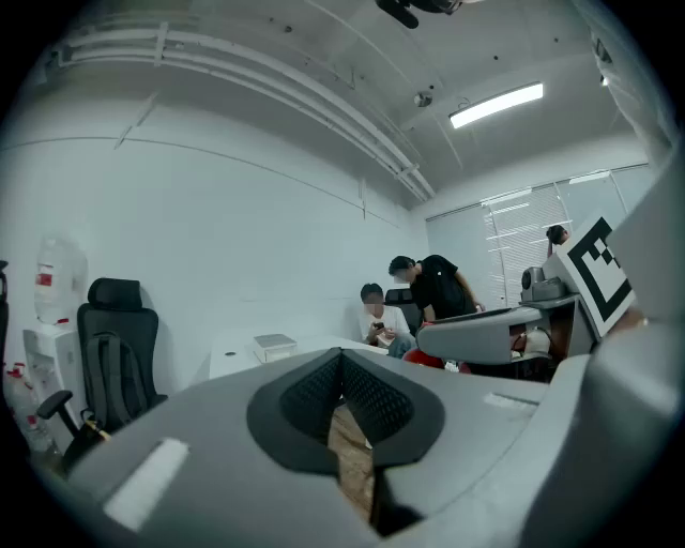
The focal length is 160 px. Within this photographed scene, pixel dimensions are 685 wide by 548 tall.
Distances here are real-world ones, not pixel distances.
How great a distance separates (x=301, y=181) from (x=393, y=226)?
1641mm

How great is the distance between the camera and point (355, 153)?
2.199 m

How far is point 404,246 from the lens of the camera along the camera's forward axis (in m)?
2.661

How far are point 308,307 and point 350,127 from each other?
1868mm

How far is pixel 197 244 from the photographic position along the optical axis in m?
0.818

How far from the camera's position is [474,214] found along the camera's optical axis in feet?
7.103

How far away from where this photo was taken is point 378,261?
2.070m

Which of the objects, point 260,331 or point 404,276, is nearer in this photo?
point 260,331

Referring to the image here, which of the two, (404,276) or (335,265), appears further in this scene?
(335,265)

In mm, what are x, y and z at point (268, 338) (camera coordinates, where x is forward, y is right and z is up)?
(882, -451, -410)

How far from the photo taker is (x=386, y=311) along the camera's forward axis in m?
1.486

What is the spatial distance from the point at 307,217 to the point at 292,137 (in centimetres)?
100.3

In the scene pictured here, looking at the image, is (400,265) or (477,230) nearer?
(400,265)

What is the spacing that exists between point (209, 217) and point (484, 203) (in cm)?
348.3

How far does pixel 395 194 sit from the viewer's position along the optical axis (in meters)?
2.839

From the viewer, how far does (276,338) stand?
35.05 inches

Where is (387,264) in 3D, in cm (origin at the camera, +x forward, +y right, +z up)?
(221.0, 63.0, 8.4)

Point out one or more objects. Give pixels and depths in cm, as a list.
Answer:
- box (276, 346): 76.5 cm
